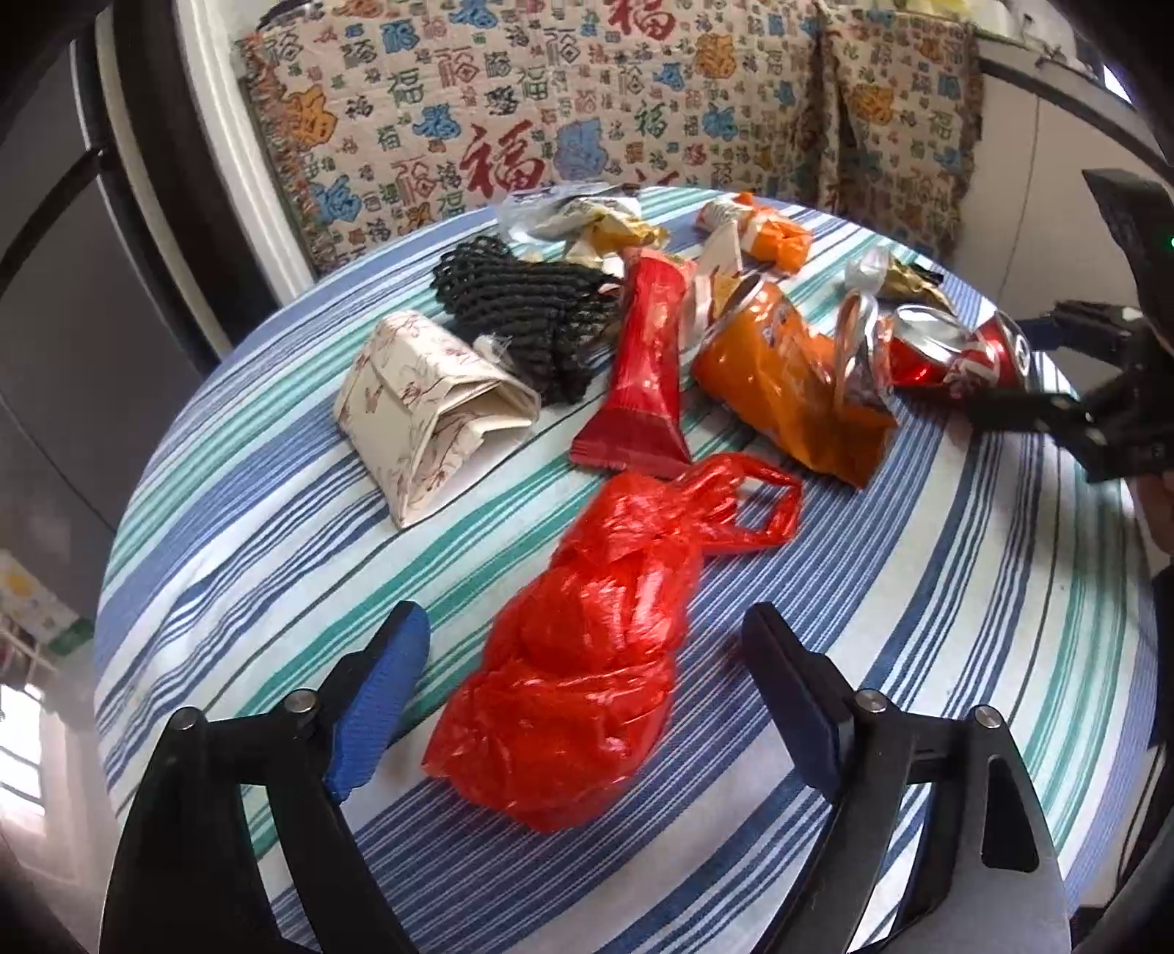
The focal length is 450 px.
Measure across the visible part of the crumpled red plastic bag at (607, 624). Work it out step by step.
True size ≈ 3.7 cm
Edge pixels: (535, 578), (675, 668)
Apparent size = √((675 − 535)² + (668 − 578)²) = 166 px
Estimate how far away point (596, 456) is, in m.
0.15
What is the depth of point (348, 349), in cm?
24.5
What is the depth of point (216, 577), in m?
0.15
